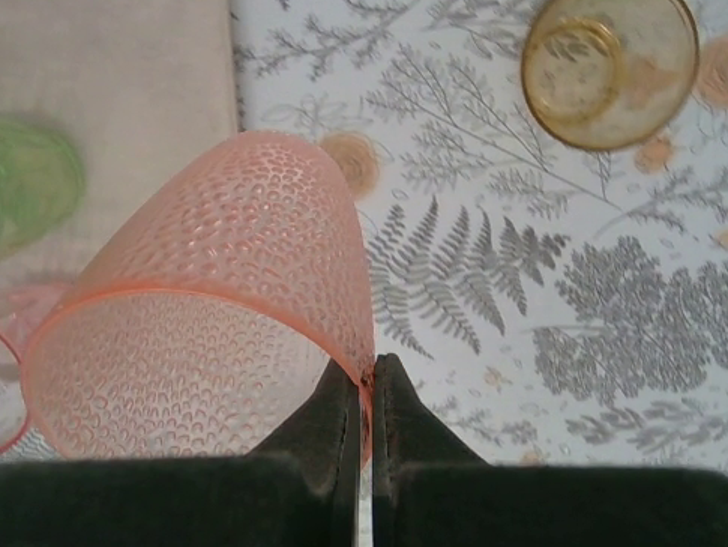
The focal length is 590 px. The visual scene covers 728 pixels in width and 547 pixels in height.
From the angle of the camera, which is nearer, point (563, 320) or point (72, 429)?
point (72, 429)

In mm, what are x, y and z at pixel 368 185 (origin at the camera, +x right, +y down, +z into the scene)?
(3, -51, 349)

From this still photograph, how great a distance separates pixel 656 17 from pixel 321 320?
0.949ft

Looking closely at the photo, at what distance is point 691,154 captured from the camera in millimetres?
325

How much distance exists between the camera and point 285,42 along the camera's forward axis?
0.334m

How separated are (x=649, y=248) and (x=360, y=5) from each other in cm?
21.4

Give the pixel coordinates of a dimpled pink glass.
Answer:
(203, 313)

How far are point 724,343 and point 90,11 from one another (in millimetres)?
419

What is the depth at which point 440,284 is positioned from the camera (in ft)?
1.180

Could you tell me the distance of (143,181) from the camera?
1.181 feet

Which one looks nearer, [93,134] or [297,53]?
[297,53]

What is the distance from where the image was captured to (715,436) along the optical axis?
0.366 meters

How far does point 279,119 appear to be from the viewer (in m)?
0.345

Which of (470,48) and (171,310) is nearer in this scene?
(171,310)

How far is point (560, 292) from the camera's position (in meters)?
0.353

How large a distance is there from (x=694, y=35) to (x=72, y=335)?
32.9 centimetres

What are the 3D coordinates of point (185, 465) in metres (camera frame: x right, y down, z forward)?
(-0.011, 0.011, 0.035)

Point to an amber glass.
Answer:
[610,57]

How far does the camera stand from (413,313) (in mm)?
366
